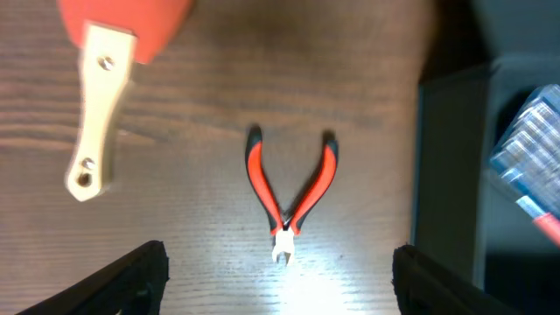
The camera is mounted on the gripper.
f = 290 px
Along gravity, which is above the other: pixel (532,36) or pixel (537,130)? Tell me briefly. Of pixel (532,36) and pixel (537,130), pixel (532,36) is higher.
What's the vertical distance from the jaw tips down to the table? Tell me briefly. To bring its tips level with the table, the hand must descend 5.5 in.
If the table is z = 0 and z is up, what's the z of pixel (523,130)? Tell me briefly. Relative to the table, the height of pixel (523,130) is 0.8 in.
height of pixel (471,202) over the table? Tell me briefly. Measured up from the table, pixel (471,202) is at 2.8 in.
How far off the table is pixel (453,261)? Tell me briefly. Relative to the table, the height of pixel (453,261) is 2.3 in.
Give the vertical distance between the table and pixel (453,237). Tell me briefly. Measured up from the table, pixel (453,237) is at 2.2 in.
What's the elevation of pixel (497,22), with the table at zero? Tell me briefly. Relative to the table, the height of pixel (497,22) is 2.9 in.
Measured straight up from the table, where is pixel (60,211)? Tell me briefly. Relative to the table, the height of pixel (60,211) is 0.0 in.
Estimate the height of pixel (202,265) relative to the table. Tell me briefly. Measured up from the table, pixel (202,265) is at 0.0 in.
